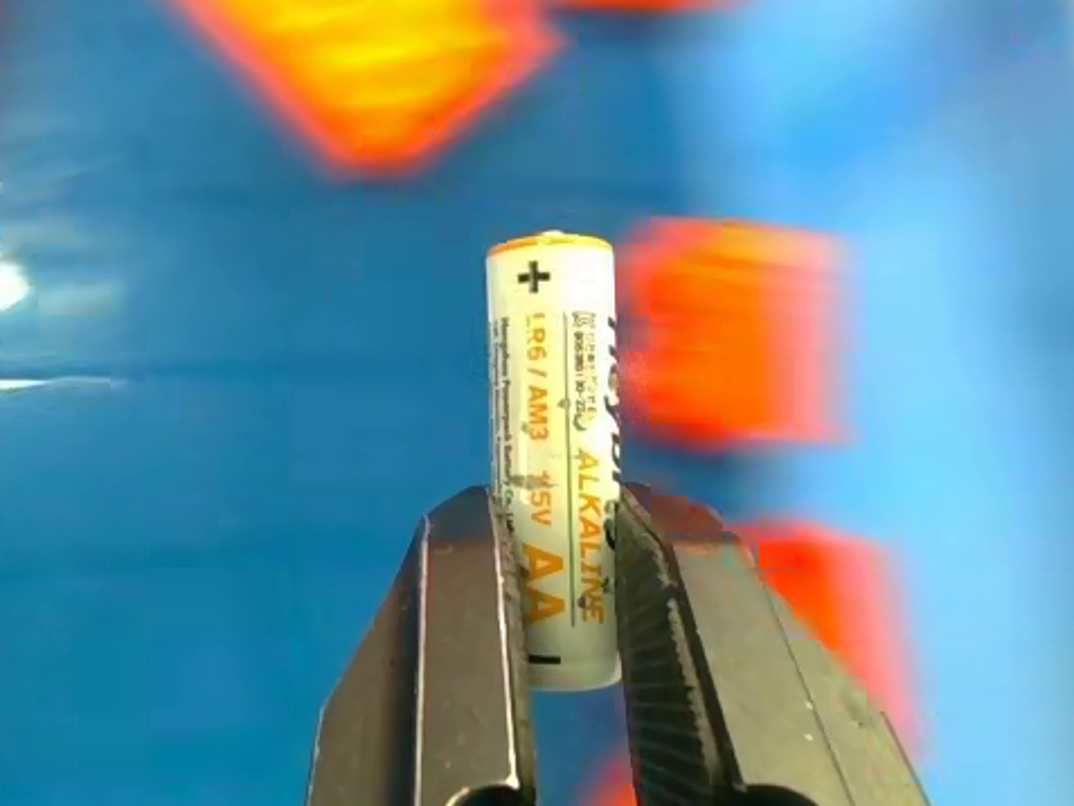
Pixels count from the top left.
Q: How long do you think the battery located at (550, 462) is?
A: 4.7 cm
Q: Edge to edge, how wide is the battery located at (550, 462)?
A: 1.3 cm
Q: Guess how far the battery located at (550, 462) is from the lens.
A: 9.0 cm
